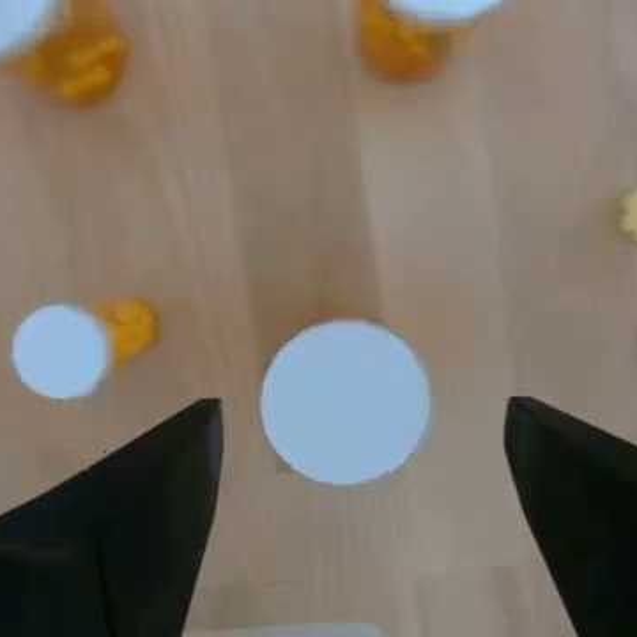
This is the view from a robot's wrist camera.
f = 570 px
* **forward distance from the fingertips along the gripper's pointing direction to the white-capped bottle at column 344, row 402:** 1.5 inches
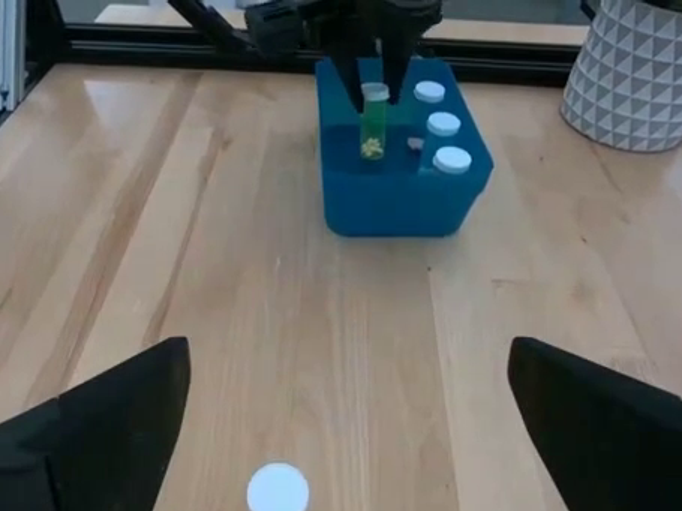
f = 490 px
* **forward distance from the fingertips along the gripper's pointing direction to the lone bottle at column 276, row 496:** 2.3 inches
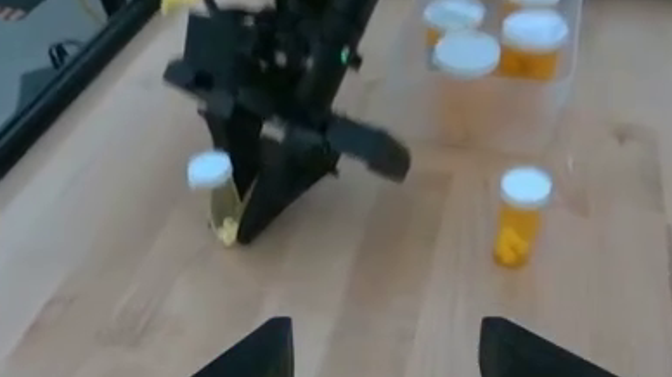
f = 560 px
* **forward distance from the fingertips along the gripper's pointing direction to the white cap at column 208, row 173:** 9.1 inches
